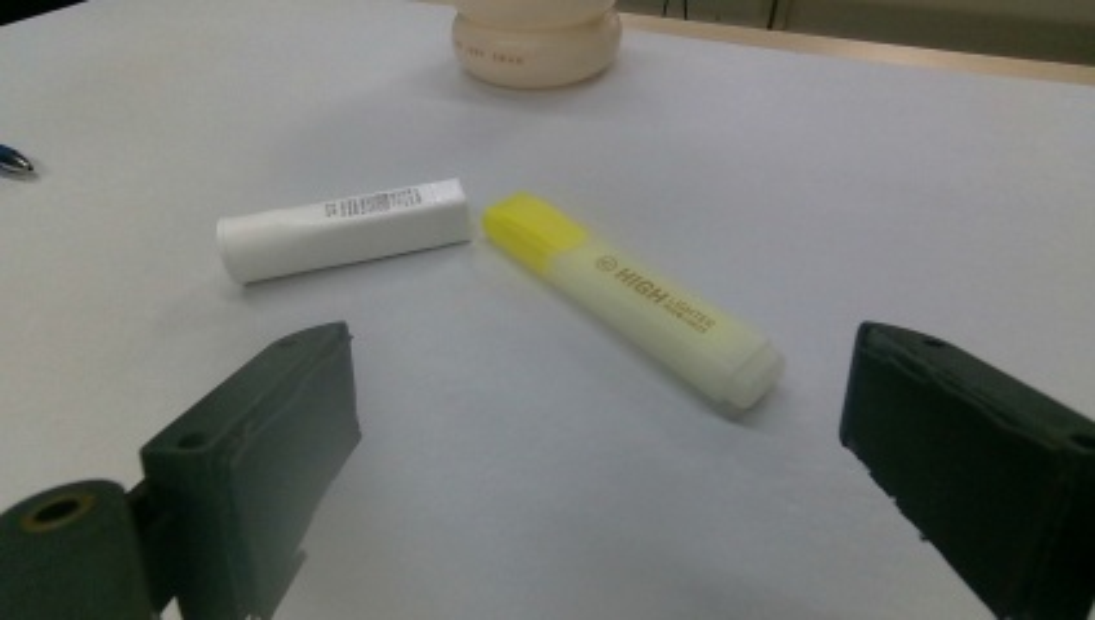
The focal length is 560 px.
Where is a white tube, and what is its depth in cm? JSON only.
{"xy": [344, 231], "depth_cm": 20.1}
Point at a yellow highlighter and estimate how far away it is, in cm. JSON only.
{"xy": [634, 295], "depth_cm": 17.7}
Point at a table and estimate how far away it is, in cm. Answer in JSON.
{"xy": [778, 117], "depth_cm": 29.0}
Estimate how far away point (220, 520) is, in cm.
6.0
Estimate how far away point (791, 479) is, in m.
0.144
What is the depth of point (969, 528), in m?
0.070
